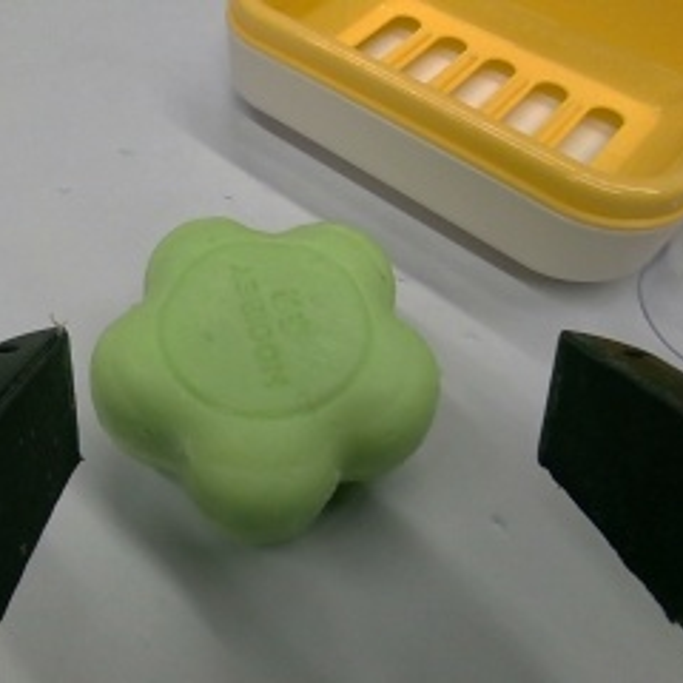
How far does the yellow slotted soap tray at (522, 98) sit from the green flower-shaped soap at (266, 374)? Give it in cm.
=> 13.4
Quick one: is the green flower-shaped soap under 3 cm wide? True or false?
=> False.
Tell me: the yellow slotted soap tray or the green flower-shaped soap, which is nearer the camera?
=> green flower-shaped soap
